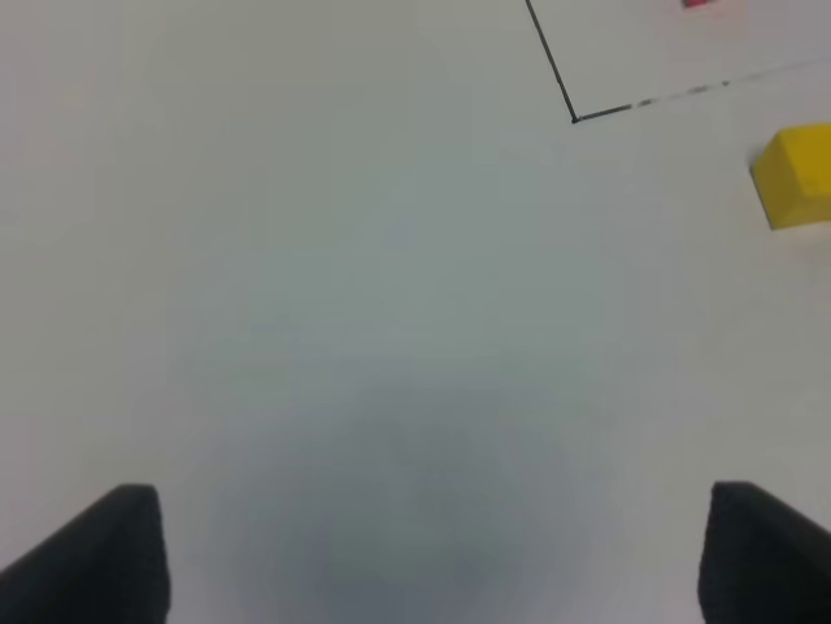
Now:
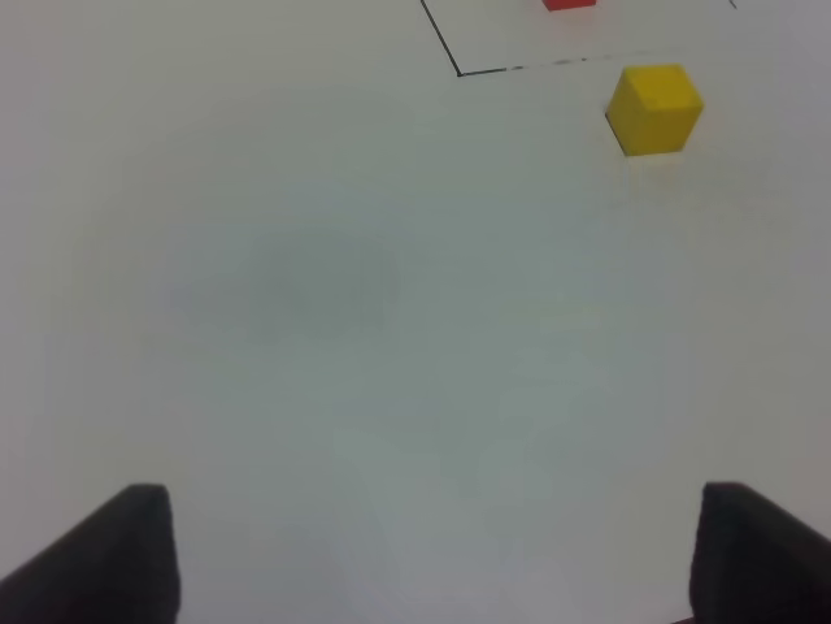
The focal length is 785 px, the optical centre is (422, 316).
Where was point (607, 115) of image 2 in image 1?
[752, 170]
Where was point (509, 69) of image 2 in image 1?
[635, 106]
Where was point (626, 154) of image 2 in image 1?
[773, 226]
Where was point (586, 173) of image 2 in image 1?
[724, 260]
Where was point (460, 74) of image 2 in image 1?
[575, 119]
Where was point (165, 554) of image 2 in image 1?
on the gripper
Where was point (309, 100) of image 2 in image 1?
[406, 170]
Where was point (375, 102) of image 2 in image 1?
[480, 167]
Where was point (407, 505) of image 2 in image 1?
out of view
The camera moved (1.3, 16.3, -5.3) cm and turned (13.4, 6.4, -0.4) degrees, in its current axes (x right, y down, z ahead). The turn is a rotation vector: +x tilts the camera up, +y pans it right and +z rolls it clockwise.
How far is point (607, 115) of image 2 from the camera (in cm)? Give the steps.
Match in image 1: (752, 170)
Lens distortion: small
Without the rotation = (752, 170) rotated by (-13.4, -6.4, 0.4) degrees = (649, 359)
Shift in y = 359 - 115 = 244 px
Pixels from centre = 359 - 316 = 43 px
Depth = (focal length × move down - pixels from centre × move ahead) / shift = (785 × 16.3 - 43 × (-5.3)) / 244 = (12795.5 - (-227.9)) / 244 = 13023.4 / 244 = 53.4 cm
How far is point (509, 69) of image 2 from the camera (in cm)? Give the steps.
Match in image 1: (635, 106)
Lens distortion: small
Without the rotation = (635, 106) rotated by (-13.4, -6.4, 0.4) degrees = (538, 298)
Shift in y = 298 - 69 = 229 px
Pixels from centre = 298 - 316 = -18 px
Depth = (focal length × move down - pixels from centre × move ahead) / shift = (785 × 16.3 - (-18) × (-5.3)) / 229 = (12795.5 - 95.4) / 229 = 12700.1 / 229 = 55.5 cm
